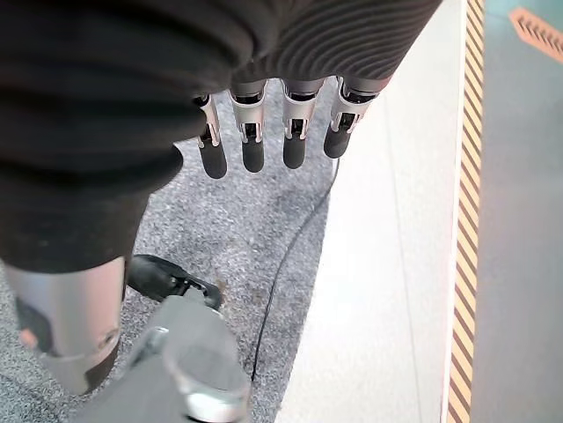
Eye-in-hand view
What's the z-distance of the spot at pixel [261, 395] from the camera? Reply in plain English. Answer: Depth: 58.5cm.
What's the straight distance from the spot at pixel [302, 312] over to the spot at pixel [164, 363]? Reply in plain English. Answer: Estimated: 49.5cm.
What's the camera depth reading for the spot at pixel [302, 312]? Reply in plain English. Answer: About 63.6cm from the camera.
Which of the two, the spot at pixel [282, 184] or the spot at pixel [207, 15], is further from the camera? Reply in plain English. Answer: It's the spot at pixel [282, 184].
